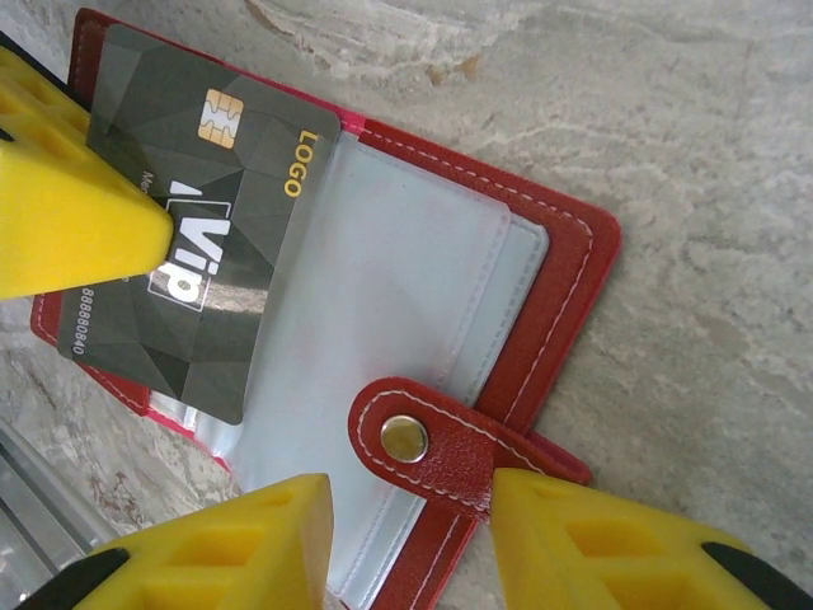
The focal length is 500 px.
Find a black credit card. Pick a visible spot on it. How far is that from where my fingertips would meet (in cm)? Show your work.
Where the fingertips would meet: pixel (413, 493), depth ~ 9.3 cm
Black credit card: pixel (226, 149), depth ~ 11.1 cm
Forward = object depth - fingertip depth = 11.1 - 9.3 = 1.8 cm
Right of the fingertips ~ -4.2 cm
Down from the fingertips ~ -7.1 cm
Distance = sqrt(forward**2 + right**2 + down**2) = sqrt(1.8**2 + (-4.2)**2 + (-7.1)**2) = 8.4 cm
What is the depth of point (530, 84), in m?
0.089
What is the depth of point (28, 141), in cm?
9.6
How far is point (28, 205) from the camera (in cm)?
9.4
